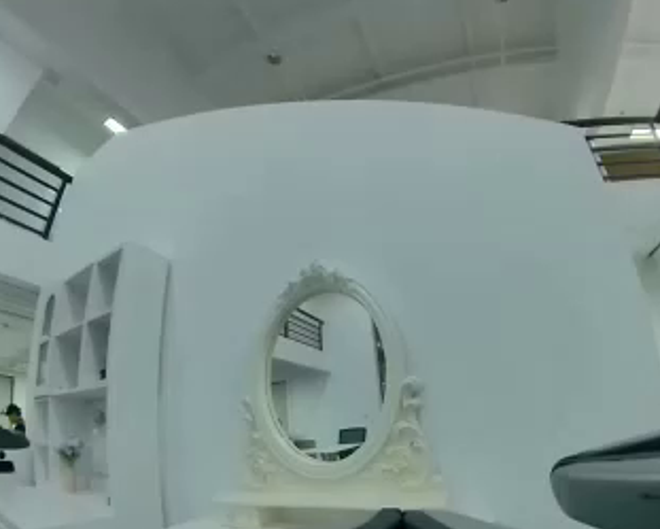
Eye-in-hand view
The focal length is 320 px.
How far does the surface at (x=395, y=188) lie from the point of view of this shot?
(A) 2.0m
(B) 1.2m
(B) 1.2m
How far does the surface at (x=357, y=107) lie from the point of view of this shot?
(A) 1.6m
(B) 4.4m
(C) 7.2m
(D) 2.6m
(A) 1.6m
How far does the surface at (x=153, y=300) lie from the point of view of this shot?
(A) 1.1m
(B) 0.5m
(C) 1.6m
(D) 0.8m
(C) 1.6m
